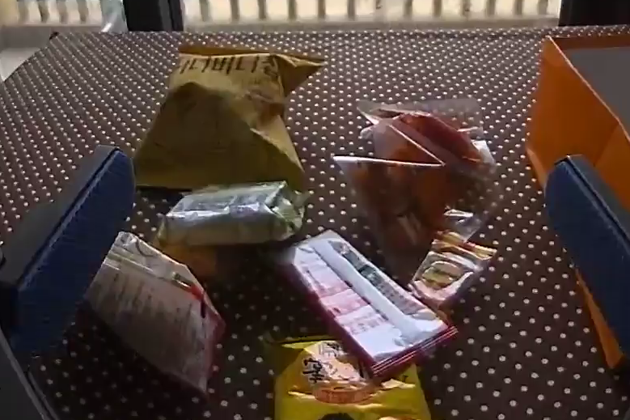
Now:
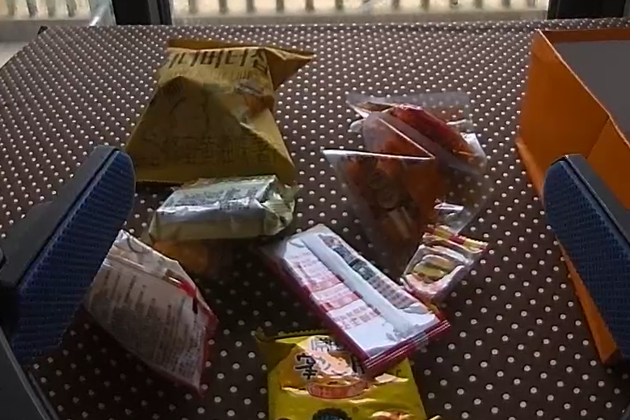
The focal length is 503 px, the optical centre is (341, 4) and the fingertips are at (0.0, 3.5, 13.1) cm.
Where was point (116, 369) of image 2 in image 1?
[123, 371]
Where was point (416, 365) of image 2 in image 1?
[424, 371]
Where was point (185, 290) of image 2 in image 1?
[193, 295]
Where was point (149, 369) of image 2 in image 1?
[156, 371]
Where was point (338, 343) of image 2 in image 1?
[345, 348]
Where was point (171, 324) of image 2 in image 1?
[178, 327]
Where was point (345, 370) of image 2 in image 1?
[352, 375]
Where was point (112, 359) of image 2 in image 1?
[119, 361]
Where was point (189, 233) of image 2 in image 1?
[198, 238]
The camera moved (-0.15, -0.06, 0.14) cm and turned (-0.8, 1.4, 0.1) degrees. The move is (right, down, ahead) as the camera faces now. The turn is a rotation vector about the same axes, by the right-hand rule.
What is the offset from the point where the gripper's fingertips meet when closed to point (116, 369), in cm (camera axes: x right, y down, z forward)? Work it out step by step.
In image 1: (123, 371)
Lens distortion: too large to triangulate
Depth: about 21.1 cm
Right of the camera: about -13.1 cm
Down from the camera: about 21.1 cm
From the fingertips = (right, down, depth) - fingertips = (-13.1, 21.1, 21.1) - (0.0, 3.5, 13.1) = (-13.1, 17.6, 8.0) cm
Would the fingertips close on that exact spot? no
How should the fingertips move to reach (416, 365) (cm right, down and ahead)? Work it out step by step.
In image 1: (424, 371)
Lens distortion: too large to triangulate
Depth: about 23.2 cm
Right of the camera: about 4.3 cm
Down from the camera: about 20.7 cm
From the fingertips = (right, down, depth) - fingertips = (4.3, 20.7, 23.2) - (0.0, 3.5, 13.1) = (4.3, 17.2, 10.1) cm
Would the fingertips close on that exact spot? no
